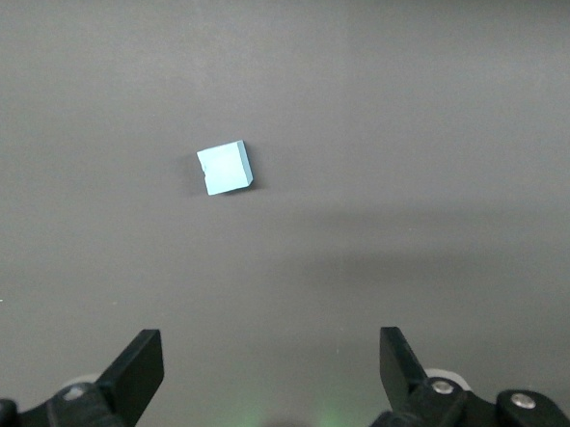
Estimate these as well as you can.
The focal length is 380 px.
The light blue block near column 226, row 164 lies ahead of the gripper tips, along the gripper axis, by 36.5 centimetres.
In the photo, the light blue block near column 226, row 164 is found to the left of the gripper.
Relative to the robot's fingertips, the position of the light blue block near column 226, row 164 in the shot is higher.
